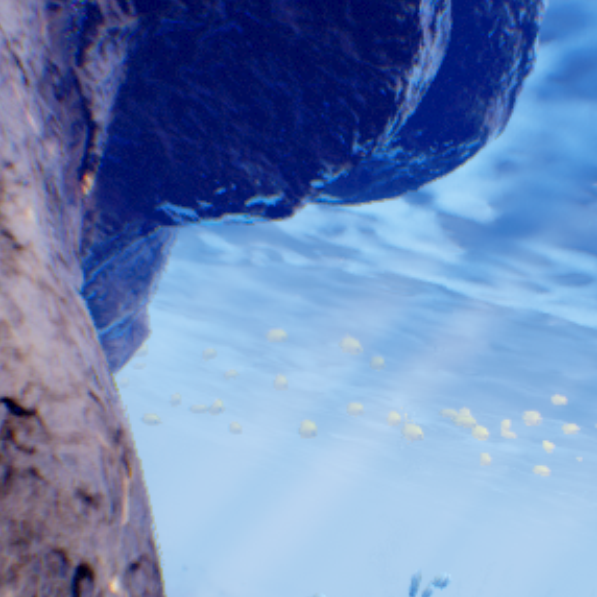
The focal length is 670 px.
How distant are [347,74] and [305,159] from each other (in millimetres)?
629

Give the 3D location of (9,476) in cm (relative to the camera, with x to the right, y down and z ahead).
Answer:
(-76, 50, 196)

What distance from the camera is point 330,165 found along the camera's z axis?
4.92 meters

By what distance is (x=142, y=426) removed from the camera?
59.1m

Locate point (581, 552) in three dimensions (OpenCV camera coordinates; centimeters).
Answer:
(3291, 2943, 6994)

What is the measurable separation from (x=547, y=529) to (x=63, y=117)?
212 feet

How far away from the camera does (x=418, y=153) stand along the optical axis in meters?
6.00

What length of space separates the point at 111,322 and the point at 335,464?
55525 mm

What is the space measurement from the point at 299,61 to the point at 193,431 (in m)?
67.1

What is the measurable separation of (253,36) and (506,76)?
2.16m

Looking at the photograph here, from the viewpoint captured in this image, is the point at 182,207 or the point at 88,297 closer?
the point at 182,207

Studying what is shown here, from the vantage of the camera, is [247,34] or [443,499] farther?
[443,499]

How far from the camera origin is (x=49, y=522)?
203 cm

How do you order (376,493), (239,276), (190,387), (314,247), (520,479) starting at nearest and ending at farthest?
1. (314,247)
2. (239,276)
3. (520,479)
4. (190,387)
5. (376,493)

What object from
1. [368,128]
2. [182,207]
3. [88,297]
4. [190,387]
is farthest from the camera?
[190,387]

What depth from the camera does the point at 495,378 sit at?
2251 cm

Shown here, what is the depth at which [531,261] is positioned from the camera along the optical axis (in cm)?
1444

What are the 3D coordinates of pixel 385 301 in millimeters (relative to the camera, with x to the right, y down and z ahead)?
(2578, 159, 19613)

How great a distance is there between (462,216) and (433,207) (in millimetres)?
621

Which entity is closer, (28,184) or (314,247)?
(28,184)

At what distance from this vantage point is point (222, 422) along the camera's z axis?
5626 centimetres

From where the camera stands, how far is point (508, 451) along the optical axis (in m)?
32.6

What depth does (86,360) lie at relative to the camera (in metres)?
2.60
